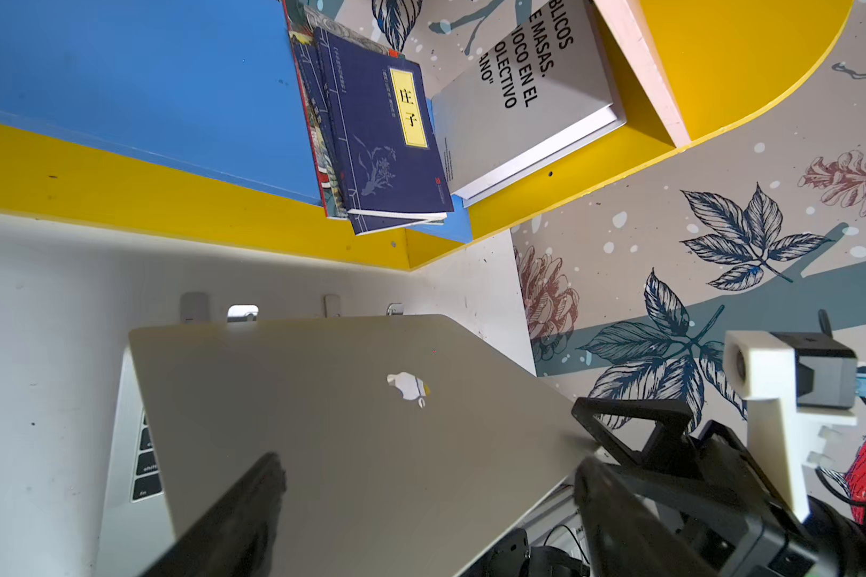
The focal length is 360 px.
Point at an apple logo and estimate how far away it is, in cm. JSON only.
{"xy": [406, 382], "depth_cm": 27.2}
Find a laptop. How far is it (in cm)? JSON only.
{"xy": [420, 437], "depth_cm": 22.0}
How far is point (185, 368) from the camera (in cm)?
20.8
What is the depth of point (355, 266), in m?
0.527
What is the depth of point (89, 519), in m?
0.275
